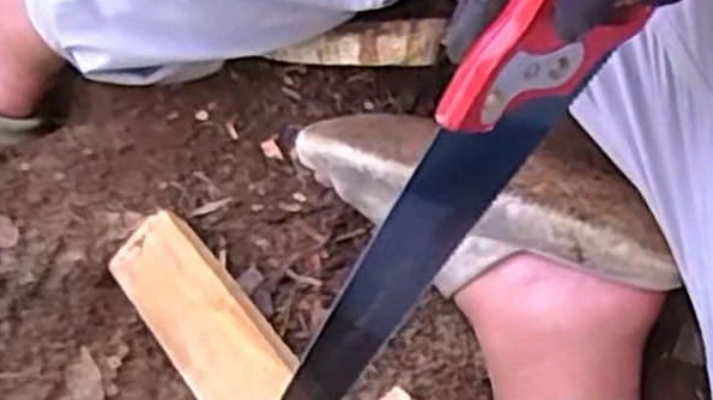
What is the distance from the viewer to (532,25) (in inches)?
17.11

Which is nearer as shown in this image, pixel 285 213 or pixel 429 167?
pixel 429 167

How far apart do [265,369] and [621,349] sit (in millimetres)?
228

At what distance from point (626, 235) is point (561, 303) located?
64mm

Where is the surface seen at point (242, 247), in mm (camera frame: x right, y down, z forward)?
(-85, 36, 742)

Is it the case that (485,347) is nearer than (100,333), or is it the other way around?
(485,347)

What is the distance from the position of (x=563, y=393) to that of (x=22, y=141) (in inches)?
19.19

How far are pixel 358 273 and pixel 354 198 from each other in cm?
17.1

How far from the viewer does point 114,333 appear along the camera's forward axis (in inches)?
28.86

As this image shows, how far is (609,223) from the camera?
57.6cm

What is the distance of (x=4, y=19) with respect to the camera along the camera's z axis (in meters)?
0.810

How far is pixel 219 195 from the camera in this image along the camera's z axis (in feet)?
2.486

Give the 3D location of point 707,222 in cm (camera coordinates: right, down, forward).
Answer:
(19.1, 1.2, 50.3)

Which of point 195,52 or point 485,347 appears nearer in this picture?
point 485,347

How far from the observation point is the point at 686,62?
50.9 centimetres

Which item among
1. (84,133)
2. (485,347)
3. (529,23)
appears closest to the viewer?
(529,23)

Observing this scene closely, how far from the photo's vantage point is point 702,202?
1.658ft

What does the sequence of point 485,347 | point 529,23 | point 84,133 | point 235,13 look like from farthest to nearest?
point 84,133 → point 235,13 → point 485,347 → point 529,23

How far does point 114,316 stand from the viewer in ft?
2.414

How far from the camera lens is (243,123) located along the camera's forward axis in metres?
0.775

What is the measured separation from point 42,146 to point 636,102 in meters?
0.484

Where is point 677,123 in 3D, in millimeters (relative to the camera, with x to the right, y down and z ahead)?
(179, -43, 518)

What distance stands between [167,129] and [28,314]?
0.174m
